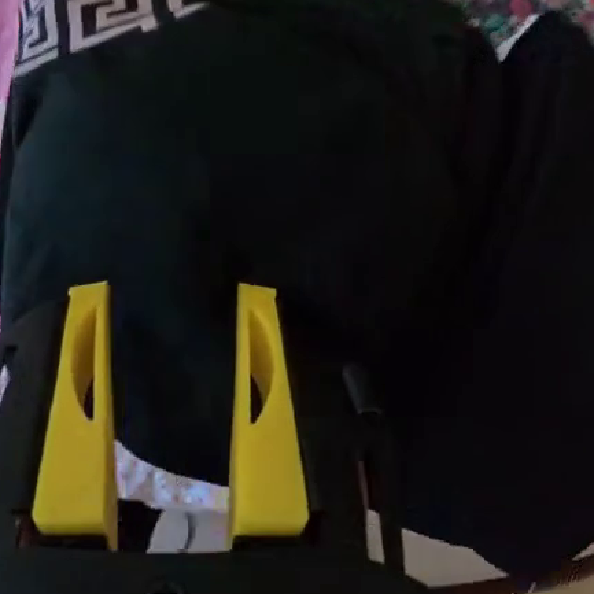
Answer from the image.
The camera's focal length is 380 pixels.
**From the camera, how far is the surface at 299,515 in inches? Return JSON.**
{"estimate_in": 2.5}

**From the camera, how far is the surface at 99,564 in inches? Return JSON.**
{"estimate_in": 1.6}

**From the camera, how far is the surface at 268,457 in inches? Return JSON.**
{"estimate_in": 2.8}

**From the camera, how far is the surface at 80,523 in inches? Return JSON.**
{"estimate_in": 2.0}

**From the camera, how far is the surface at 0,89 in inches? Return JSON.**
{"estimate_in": 12.7}

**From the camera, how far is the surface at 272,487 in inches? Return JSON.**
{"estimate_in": 2.6}

